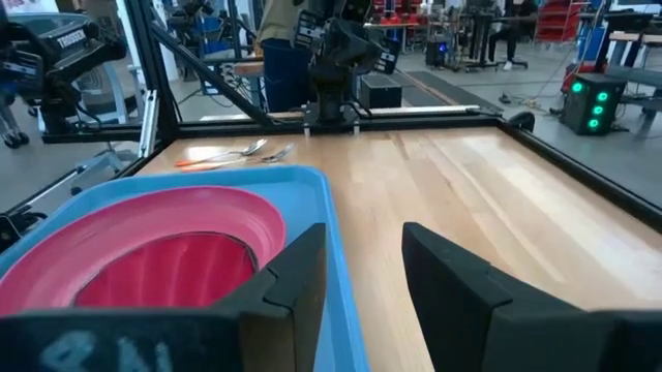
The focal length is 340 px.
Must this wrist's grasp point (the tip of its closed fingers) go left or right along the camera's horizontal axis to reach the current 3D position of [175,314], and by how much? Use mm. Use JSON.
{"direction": "left", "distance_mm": 26}

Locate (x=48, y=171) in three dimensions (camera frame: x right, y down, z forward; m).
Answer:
(-2.354, -0.123, 2.765)

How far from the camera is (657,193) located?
2185 millimetres

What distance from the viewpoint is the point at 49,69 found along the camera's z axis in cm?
69.6

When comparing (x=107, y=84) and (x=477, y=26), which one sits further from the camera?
(x=477, y=26)

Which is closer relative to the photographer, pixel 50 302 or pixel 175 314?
pixel 175 314

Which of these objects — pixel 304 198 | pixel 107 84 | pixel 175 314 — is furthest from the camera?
pixel 107 84

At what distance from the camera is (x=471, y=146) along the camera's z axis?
64.5 centimetres

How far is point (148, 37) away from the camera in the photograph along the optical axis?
659mm

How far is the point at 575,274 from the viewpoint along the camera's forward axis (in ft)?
1.062

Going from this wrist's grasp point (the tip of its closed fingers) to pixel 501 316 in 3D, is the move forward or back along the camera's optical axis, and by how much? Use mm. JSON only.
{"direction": "back", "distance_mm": 54}

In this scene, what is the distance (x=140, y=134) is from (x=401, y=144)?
1.879ft

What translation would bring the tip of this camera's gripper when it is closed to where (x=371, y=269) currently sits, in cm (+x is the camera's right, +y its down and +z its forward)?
(3.3, 6.7, 23.4)

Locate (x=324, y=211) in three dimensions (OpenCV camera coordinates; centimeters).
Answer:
(-0.7, 3.2, 41.6)

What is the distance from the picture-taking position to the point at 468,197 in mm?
466

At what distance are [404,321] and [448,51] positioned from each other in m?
5.474

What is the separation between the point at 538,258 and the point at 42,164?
3.722 m

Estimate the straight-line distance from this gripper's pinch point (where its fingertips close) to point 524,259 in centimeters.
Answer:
31.2

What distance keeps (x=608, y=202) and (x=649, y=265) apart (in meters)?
0.135

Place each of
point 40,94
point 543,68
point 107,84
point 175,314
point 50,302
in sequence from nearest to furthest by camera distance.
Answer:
1. point 175,314
2. point 50,302
3. point 40,94
4. point 107,84
5. point 543,68

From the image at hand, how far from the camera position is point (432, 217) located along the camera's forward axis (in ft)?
1.399

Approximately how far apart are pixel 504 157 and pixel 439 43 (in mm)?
5046

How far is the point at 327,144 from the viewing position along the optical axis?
686mm

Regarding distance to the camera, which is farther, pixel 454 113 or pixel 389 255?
pixel 454 113

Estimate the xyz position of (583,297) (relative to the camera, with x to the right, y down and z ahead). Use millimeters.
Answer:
(229, 101, 298)

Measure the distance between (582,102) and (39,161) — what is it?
505.7cm

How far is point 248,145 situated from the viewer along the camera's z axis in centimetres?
70.5
